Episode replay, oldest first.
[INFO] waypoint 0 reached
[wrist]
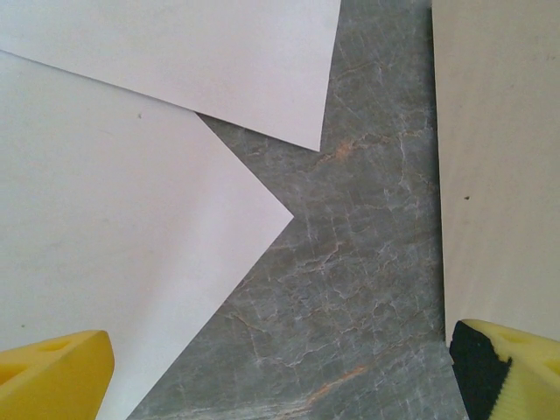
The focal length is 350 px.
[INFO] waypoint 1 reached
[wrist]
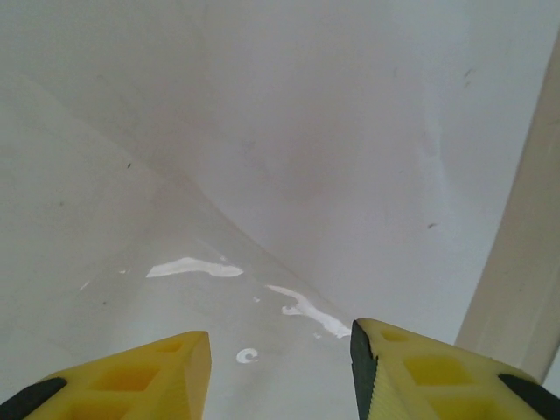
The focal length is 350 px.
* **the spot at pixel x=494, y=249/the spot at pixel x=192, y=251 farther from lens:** The spot at pixel x=494, y=249.
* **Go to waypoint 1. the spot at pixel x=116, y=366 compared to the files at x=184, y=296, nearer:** The spot at pixel x=116, y=366.
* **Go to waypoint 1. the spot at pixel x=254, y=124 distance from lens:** 0.119 metres.
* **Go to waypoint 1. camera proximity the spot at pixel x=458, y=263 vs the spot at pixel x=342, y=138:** The spot at pixel x=342, y=138.
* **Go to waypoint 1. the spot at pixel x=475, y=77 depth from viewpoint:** 0.126 metres.
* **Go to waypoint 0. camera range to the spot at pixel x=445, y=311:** 0.296 metres.
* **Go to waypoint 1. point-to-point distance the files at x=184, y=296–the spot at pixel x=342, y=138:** 0.085 metres.
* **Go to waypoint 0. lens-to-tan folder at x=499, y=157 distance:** 0.338 metres.
